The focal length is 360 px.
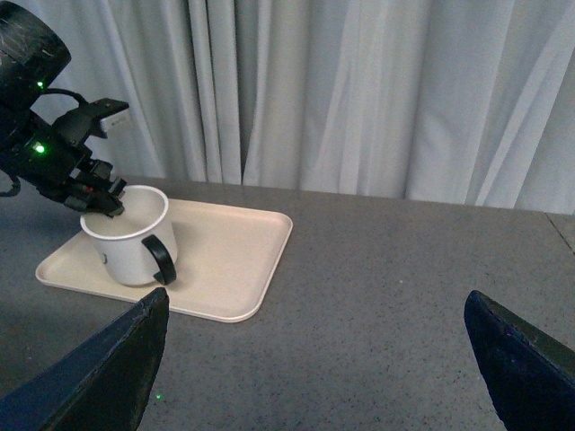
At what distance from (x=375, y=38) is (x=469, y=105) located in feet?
0.531

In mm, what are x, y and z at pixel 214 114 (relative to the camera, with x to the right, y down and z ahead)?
(-128, -184, 623)

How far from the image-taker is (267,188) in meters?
0.688

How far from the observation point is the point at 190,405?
12.69 inches

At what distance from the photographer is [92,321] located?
1.330 feet

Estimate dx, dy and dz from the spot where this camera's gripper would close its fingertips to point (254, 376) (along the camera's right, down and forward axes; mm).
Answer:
(-40, 130, 245)

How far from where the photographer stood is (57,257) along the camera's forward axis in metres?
0.498

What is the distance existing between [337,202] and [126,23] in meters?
0.454

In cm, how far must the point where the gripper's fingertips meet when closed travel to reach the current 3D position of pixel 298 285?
36.0

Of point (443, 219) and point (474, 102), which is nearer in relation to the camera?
point (474, 102)

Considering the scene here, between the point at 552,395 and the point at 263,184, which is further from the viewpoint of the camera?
the point at 263,184

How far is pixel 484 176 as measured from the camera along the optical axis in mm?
568

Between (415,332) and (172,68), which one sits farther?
(172,68)

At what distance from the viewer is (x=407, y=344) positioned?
37.5 centimetres

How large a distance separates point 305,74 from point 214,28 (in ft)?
0.502

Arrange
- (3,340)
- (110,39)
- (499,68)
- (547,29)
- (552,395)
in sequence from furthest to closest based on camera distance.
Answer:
(110,39) → (499,68) → (547,29) → (3,340) → (552,395)

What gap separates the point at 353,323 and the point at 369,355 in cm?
4.3

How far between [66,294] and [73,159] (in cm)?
18.0

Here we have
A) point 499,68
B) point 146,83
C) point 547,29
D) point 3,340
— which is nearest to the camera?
point 3,340

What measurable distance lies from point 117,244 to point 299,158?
0.355m

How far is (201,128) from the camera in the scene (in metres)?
0.655

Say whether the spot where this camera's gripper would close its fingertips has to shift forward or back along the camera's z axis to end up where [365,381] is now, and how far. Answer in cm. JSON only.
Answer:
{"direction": "forward", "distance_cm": 24.0}

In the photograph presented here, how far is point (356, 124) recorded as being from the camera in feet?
1.846

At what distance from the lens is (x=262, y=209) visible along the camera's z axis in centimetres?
61.6

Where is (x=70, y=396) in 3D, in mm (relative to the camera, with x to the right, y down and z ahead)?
(-38, 31, 62)

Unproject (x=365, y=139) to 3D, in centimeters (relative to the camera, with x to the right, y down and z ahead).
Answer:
(12.7, -13.2, 58.7)

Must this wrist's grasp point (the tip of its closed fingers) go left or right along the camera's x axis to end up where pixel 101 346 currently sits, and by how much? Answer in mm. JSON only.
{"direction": "left", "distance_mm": 47}
